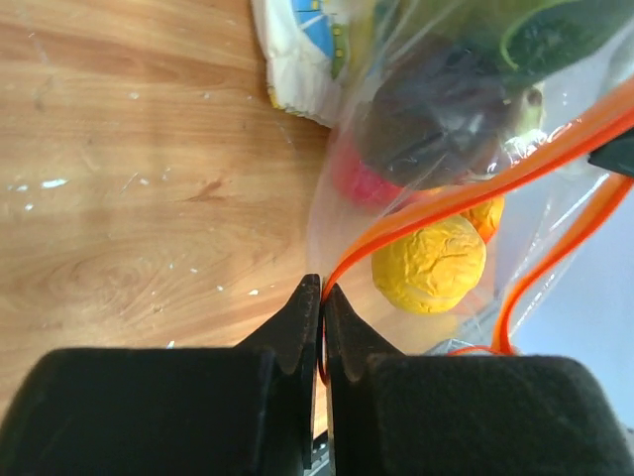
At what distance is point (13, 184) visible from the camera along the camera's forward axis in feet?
0.496

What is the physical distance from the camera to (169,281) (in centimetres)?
20.5

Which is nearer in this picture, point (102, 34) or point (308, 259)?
point (102, 34)

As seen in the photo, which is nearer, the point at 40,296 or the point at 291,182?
the point at 40,296

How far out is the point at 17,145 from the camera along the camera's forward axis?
15.1 cm

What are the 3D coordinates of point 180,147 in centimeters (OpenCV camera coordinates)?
(-7.4, -4.9, 20.2)

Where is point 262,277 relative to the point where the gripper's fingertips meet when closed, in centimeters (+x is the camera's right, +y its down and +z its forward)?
(-3.9, 0.5, 10.3)

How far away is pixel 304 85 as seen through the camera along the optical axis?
23.1 cm

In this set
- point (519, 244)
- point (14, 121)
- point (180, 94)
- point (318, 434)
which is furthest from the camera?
point (519, 244)

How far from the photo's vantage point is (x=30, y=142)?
154 millimetres

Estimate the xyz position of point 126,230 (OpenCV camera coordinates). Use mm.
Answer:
(-95, -5, 185)

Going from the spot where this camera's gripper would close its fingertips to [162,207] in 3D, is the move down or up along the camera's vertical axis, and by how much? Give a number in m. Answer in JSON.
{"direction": "up", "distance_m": 0.036}

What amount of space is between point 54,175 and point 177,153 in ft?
0.189

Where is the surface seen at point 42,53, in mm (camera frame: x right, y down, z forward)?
(-113, -76, 154)

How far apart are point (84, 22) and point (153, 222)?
3.59 inches

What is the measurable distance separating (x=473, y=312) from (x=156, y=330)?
0.475 meters

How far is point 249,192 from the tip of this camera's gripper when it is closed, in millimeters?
110

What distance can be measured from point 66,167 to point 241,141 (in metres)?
0.094

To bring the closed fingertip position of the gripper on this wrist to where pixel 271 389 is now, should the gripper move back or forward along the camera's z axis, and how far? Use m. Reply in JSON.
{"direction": "back", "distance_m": 0.109}

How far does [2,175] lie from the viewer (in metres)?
0.148

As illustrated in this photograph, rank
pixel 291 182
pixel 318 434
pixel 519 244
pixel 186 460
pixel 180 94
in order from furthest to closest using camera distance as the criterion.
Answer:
pixel 519 244, pixel 318 434, pixel 291 182, pixel 180 94, pixel 186 460

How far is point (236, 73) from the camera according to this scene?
0.222m

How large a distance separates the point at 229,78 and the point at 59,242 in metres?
0.123

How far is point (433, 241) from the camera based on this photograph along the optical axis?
0.191m

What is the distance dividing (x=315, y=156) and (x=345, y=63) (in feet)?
0.210

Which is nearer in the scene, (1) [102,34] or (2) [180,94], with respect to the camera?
(1) [102,34]

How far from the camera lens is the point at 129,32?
0.177m
